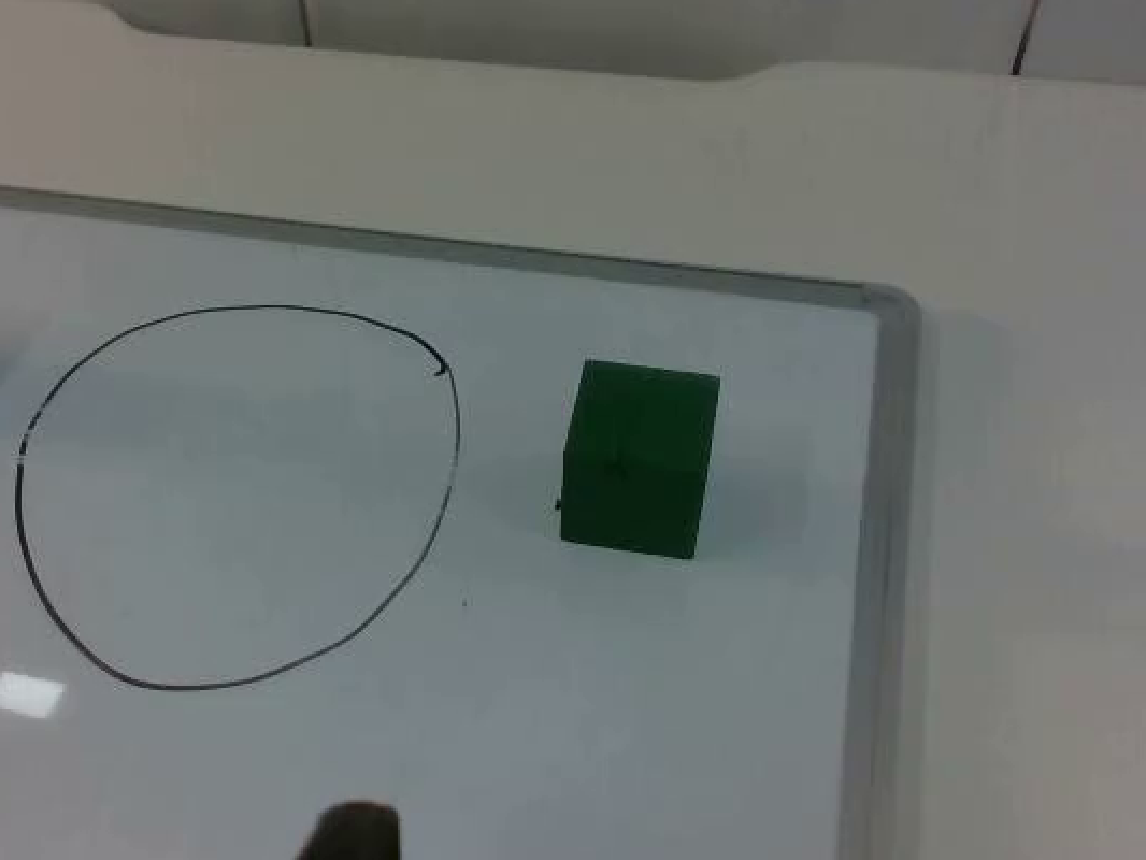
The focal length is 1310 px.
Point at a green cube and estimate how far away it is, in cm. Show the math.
Position in the image: (635, 459)
Edges: (623, 548), (649, 367)
Size in pixels = √((649 − 623)² + (548 − 367)²) = 183 px
Physical size ≈ 6.6 cm
Distance from the camera = focal length × physical size / size in pixels = 1310 × 6.6 / 183 = 47.2 cm
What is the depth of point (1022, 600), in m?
0.459
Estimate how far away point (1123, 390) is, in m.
0.524
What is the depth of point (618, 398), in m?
0.461
